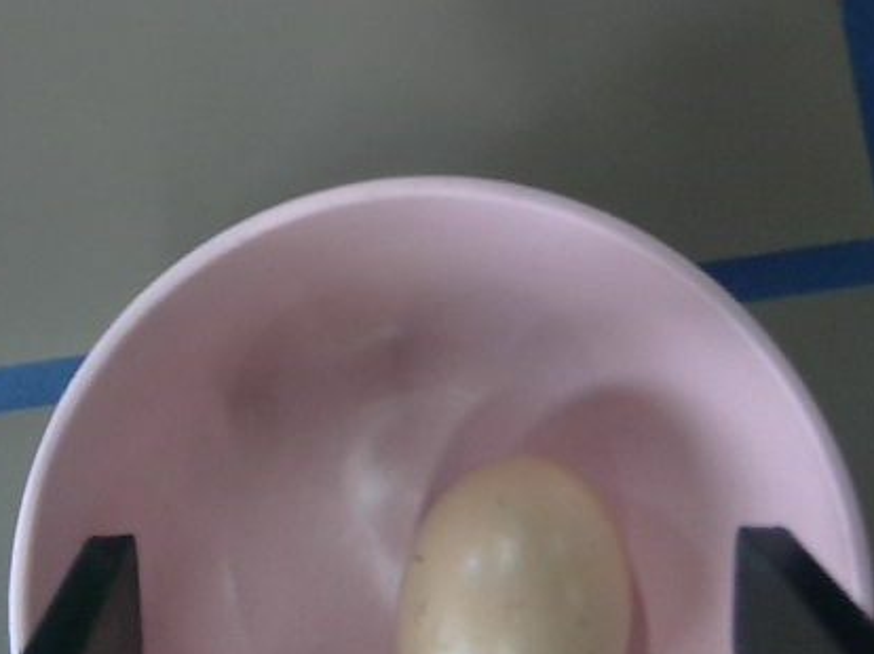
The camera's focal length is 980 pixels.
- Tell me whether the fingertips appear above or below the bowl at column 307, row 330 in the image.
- The fingertips appear below the bowl at column 307, row 330 in the image.
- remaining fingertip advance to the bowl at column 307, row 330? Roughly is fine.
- It's 0.03 meters.
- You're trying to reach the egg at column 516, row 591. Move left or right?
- I'm going with right.
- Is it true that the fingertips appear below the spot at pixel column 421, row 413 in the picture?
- Yes.
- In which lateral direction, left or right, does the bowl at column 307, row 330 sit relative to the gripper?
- left
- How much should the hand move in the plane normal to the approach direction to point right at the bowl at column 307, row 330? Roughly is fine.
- It's 0.02 meters left and 0.03 meters up.
